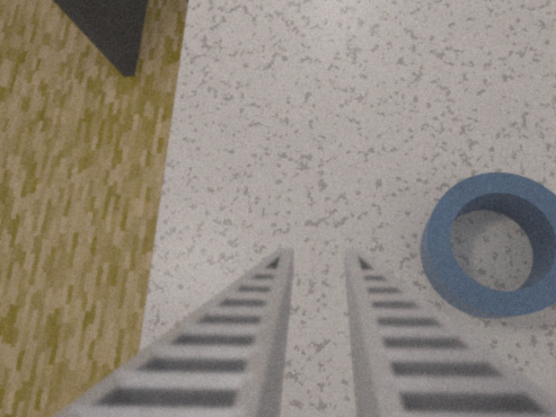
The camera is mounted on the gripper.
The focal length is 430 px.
Between pixel (x=18, y=20) and pixel (x=18, y=248), which is further from where the shot was taken?

pixel (x=18, y=20)

Relative to the camera, is pixel (x=369, y=37) nearer than pixel (x=532, y=365)?

no

Please report the distance between the lens and pixel (x=140, y=305). [meters]

1.35 m

Is it more than 1 m from the camera to pixel (x=120, y=40)?

yes

